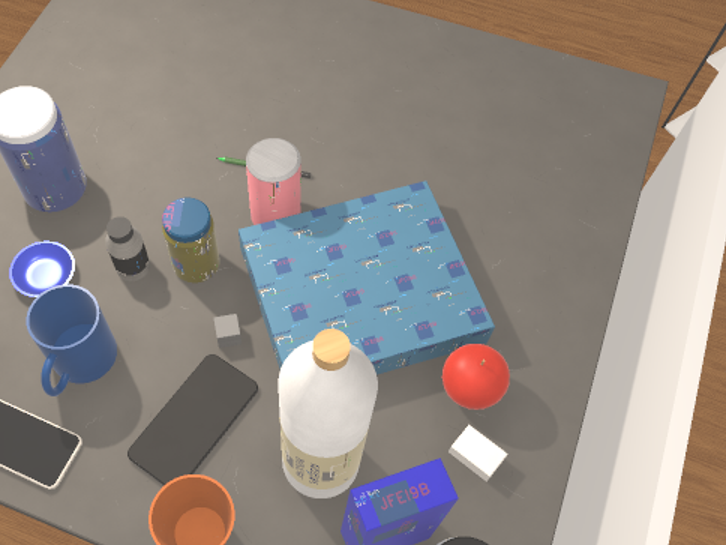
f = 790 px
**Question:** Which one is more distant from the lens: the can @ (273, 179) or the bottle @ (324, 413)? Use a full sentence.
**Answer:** Ranking the can @ (273, 179) and the bottle @ (324, 413) by depth, the farther comes out as the can.

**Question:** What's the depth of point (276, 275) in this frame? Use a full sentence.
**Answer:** Seen from the camera, point (276, 275) lies at a depth of 37.8 inches.

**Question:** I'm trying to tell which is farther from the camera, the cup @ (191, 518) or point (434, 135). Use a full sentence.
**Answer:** Checking the cup @ (191, 518) against point (434, 135), the farther from the camera turns out to be point (434, 135).

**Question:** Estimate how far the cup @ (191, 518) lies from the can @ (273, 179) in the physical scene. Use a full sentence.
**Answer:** The can @ (273, 179) and the cup @ (191, 518) are 15.8 inches apart.

